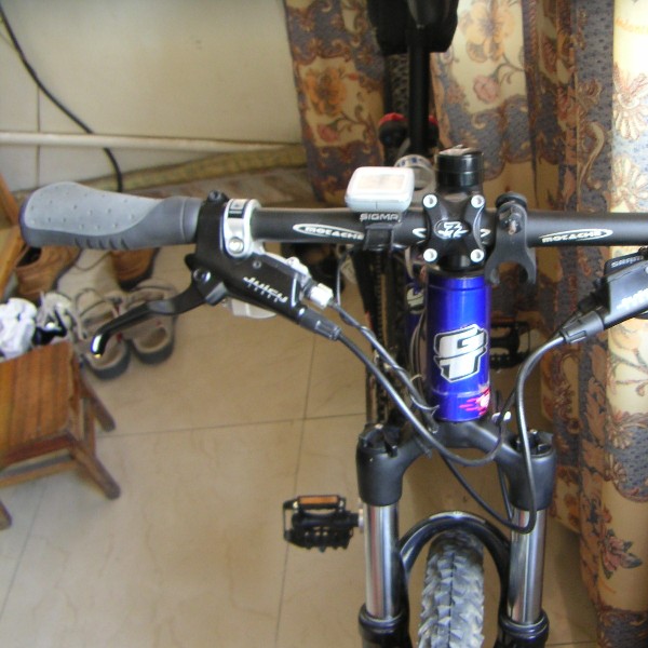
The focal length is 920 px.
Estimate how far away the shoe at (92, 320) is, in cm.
202.7
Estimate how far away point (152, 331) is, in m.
1.992
